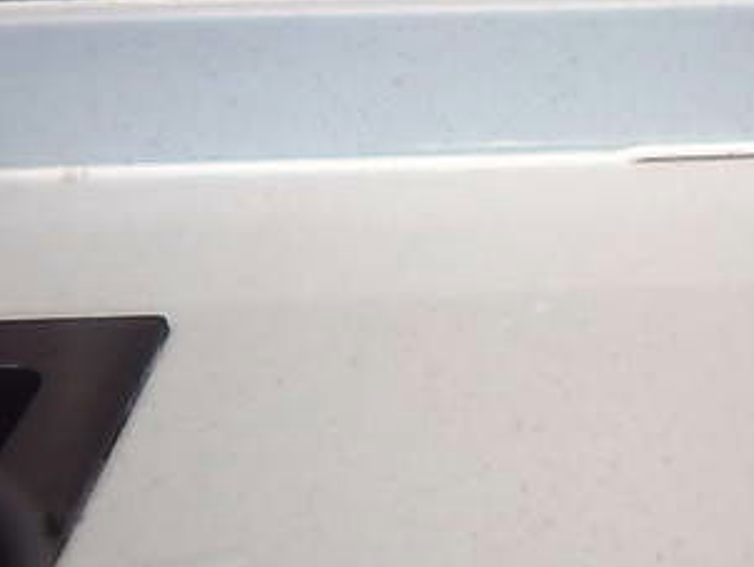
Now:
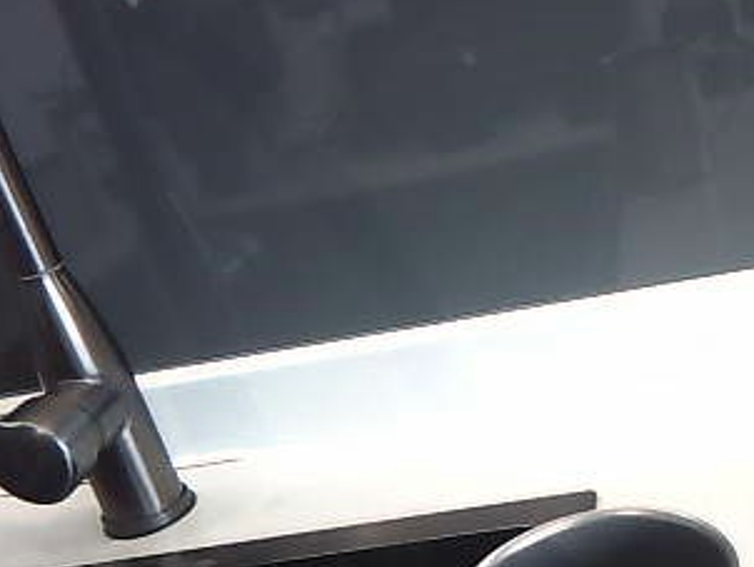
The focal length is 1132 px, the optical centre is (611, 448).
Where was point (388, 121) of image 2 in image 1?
out of view
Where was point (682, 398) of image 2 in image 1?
[366, 183]
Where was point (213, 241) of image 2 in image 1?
out of view
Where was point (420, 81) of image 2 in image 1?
out of view
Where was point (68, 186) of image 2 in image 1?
out of view
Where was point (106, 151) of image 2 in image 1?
out of view
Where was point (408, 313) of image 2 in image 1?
out of view
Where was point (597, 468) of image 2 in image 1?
[195, 277]
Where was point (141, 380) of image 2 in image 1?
out of view
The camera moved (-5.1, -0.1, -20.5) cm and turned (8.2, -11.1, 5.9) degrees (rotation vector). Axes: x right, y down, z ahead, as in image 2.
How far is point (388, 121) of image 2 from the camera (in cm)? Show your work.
Same point in image 1: out of view, so can't triangulate
Depth ~ 58.1 cm
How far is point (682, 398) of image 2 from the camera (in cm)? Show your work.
Same point in image 1: (366, 183)
Lens distortion: small
Without the rotation = (366, 183) rotated by (-8.2, 11.1, -5.9) degrees = (575, 368)
Parallax in x = 575 - 682 = -107 px
Pixels from centre = 575 - 611 = -36 px
Depth = (focal length * move right - pixels from centre * move ahead) / parallax = (1132 * (-5.1) - (-36) * (-20.5)) / (-107) = (-5773.2 - 738) / (-107) = -6511.2 / (-107) = 60.9 cm
